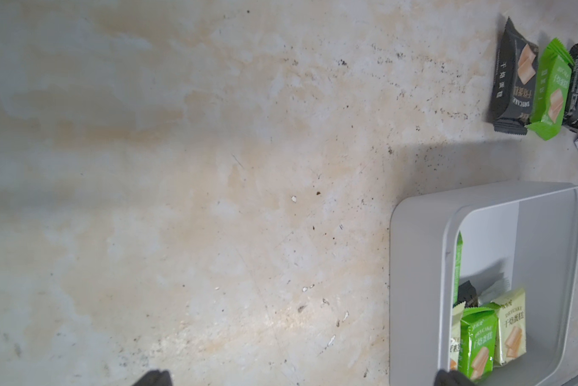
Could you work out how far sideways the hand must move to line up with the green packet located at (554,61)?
26.2 cm to the right or so.
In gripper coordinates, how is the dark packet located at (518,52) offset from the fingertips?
You'd move 20.5 cm to the right, 9.0 cm up and 22.3 cm forward.
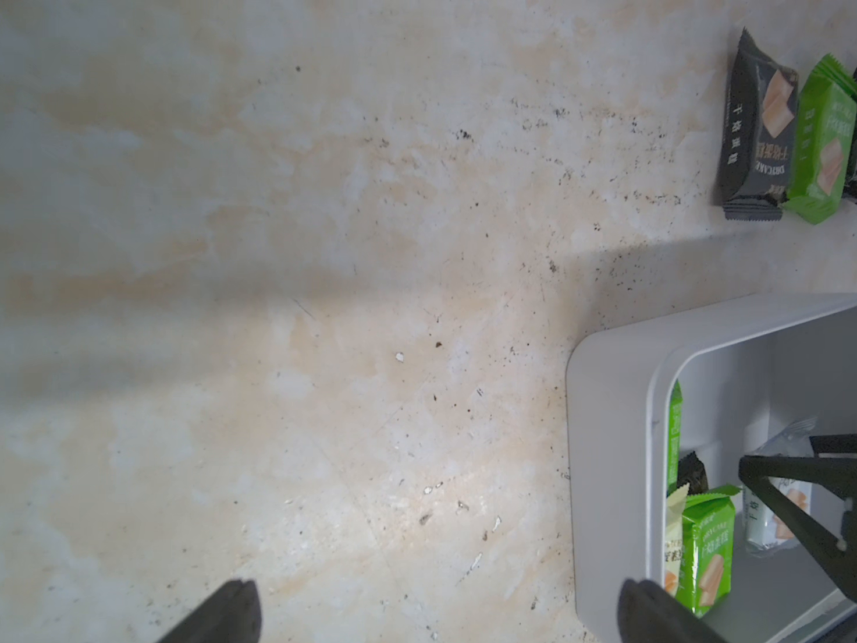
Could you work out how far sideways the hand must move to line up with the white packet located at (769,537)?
23.5 cm to the right or so.
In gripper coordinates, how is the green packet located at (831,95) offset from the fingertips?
You'd move 25.0 cm to the right, 11.4 cm up and 21.7 cm forward.
